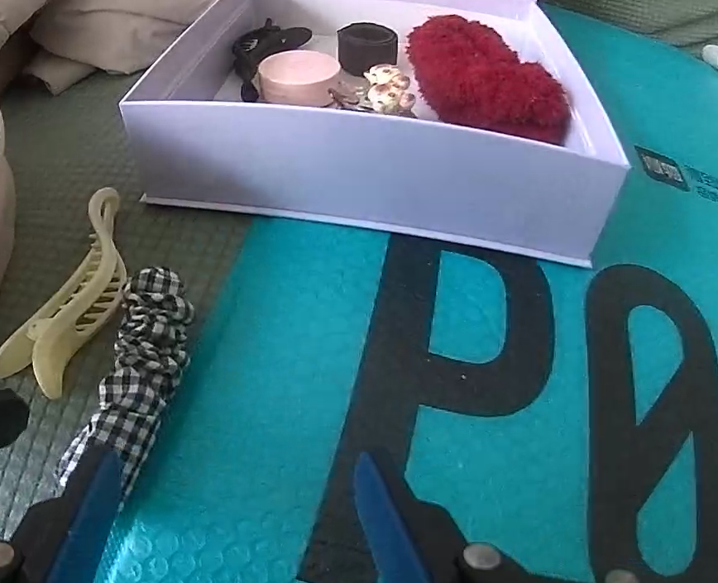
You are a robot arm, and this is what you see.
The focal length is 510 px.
What depth would a depth sensor at the camera report for pixel column 188, row 7?
0.341m.
Could you estimate how far pixel column 592, row 378 is from the camera?
0.199m.
Is pixel column 643, row 208 less than 0.1m out from the lens? (Y/N)
N.
Depth ordering question: pixel column 41, row 145 in front of pixel column 403, row 213 relative to the camera? (Y/N)
N.
depth of pixel column 87, row 358
0.184m.
How far away does pixel column 55, row 108 sit from the point where this was shot?
0.310m.
